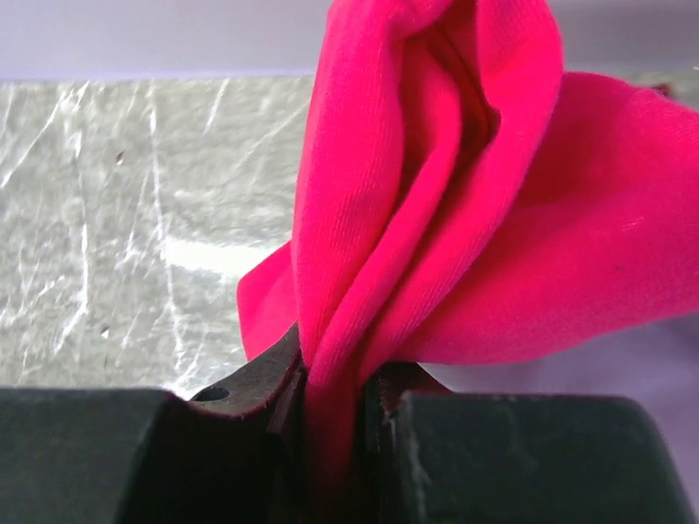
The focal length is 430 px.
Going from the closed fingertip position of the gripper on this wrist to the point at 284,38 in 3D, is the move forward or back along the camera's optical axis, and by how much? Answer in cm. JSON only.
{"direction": "forward", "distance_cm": 22.9}

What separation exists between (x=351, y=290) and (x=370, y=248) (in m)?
0.011

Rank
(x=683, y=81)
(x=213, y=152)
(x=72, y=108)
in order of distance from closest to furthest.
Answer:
(x=683, y=81) < (x=213, y=152) < (x=72, y=108)

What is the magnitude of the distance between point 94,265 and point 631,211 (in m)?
0.528

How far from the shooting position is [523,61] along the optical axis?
9.9 cm

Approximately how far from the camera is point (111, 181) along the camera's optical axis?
1.584 feet

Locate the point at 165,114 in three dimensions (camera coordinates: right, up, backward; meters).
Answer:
(-0.213, 0.162, -0.472)

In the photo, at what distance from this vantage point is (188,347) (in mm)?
458

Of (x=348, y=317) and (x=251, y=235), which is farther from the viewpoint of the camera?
(x=251, y=235)

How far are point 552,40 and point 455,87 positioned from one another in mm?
23

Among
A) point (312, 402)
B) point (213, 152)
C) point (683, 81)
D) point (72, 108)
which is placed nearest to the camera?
point (312, 402)

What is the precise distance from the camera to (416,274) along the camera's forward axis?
0.100 metres

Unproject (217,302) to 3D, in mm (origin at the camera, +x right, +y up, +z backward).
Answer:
(-148, -46, -453)

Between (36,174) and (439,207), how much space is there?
22.53 inches

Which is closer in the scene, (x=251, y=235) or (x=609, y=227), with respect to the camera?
(x=609, y=227)

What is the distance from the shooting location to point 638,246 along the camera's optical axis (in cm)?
10.4

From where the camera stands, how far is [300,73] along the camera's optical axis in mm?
441

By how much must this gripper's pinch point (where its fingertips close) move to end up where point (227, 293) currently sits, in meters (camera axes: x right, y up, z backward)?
(-0.132, -0.017, -0.302)

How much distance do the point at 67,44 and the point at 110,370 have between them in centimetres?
34.2

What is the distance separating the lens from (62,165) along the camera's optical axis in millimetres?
496

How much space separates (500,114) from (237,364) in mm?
406

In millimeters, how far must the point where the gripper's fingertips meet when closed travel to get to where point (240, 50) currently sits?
356

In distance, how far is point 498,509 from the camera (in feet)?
0.094

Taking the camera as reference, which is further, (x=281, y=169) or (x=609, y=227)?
(x=281, y=169)

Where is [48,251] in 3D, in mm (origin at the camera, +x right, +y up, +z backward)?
(-362, 10, -497)

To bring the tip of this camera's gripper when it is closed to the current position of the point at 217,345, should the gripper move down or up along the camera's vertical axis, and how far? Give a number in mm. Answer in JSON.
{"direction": "down", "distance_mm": 72}

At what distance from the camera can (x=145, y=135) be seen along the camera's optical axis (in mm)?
476
